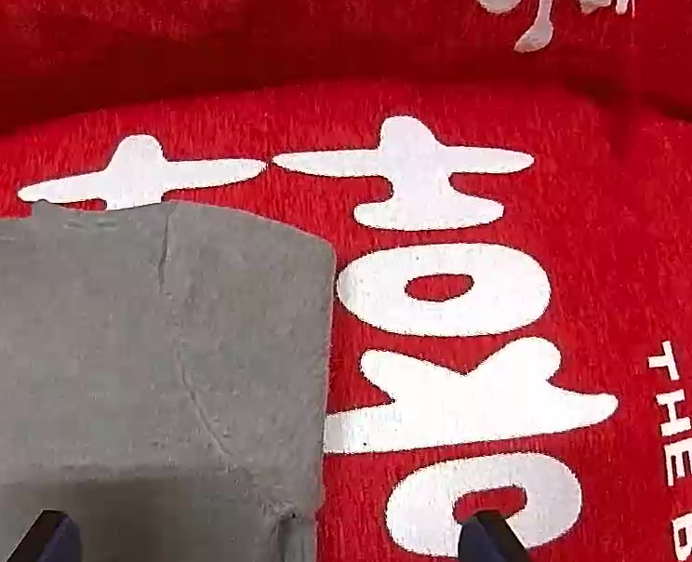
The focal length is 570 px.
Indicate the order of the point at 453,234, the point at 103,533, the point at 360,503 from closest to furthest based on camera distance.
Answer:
the point at 103,533, the point at 360,503, the point at 453,234

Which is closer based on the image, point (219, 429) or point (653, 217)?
point (219, 429)

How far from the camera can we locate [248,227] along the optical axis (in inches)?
13.66

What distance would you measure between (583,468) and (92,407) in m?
0.307

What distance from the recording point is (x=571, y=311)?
38.7 cm

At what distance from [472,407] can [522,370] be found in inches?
1.73

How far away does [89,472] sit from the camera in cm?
26.9

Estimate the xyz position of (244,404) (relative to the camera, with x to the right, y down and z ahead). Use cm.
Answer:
(-5.3, 6.4, 29.3)

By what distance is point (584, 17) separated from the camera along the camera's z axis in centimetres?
37.4

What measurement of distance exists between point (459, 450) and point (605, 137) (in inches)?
11.78

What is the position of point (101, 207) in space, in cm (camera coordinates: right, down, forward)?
(-17.7, -5.9, 39.7)

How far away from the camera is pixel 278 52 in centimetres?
38.8

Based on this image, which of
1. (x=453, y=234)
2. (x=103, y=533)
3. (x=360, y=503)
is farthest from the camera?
(x=453, y=234)

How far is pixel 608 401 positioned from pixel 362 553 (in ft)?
0.647

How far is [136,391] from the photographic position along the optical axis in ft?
0.949

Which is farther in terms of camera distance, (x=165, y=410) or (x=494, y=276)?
(x=494, y=276)

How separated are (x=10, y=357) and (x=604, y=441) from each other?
382 mm

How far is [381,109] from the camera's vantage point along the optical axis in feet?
1.473

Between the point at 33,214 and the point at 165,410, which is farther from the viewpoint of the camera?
the point at 33,214

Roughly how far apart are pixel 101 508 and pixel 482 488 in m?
0.222

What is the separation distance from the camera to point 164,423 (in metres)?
0.284

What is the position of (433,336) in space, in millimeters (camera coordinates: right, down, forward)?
(57, 35, 368)

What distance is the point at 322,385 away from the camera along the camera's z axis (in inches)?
12.08
